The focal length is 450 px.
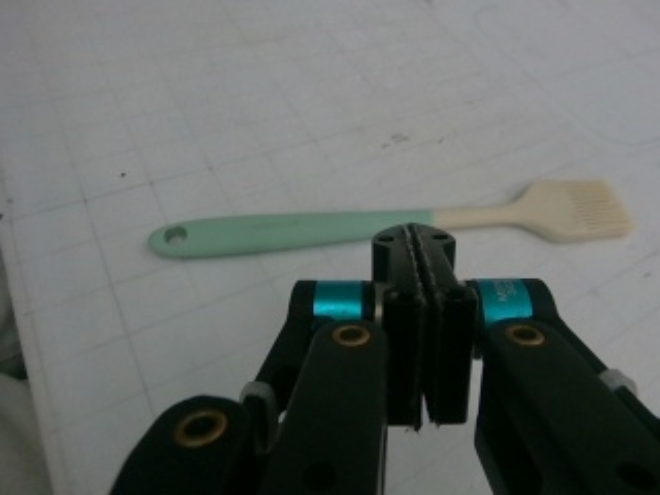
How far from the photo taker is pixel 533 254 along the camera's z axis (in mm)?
185

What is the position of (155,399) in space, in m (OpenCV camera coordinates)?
(-0.051, 0.045, 0.136)

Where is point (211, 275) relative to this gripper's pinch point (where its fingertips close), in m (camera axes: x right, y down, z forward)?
(-0.059, 0.003, 0.050)

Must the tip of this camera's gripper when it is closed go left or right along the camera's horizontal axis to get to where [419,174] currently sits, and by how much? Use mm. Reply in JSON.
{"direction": "right", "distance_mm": 24}

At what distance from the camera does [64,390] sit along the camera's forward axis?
135mm

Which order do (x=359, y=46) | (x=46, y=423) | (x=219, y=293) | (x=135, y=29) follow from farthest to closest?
1. (x=359, y=46)
2. (x=135, y=29)
3. (x=219, y=293)
4. (x=46, y=423)

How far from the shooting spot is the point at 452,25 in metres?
0.283

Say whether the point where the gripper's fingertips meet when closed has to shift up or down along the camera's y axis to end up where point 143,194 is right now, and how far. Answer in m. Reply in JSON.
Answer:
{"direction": "up", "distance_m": 0.027}

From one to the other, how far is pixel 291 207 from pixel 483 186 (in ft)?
0.296

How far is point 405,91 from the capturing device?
236 mm

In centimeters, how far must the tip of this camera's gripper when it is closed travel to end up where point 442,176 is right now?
10.7

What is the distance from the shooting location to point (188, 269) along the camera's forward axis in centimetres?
16.2

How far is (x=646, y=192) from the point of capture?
21.8cm

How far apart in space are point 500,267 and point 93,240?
0.154 metres

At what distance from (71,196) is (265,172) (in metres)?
0.072

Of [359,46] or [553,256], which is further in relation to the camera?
[359,46]

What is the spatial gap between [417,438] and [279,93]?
16.6 cm

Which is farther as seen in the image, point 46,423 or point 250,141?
point 250,141

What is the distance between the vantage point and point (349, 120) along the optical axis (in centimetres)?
21.7

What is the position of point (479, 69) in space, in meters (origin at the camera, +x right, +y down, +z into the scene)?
(0.089, -0.106, 0.259)

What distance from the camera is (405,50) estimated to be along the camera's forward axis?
25.9 centimetres

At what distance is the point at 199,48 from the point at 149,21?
32 millimetres

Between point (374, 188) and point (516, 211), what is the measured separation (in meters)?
0.065

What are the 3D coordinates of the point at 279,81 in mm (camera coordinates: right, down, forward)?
(-25, -83, 226)

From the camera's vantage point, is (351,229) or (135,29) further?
(135,29)

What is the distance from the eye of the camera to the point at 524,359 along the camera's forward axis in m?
0.062

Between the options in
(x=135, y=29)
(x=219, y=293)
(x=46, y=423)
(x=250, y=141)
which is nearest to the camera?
(x=46, y=423)
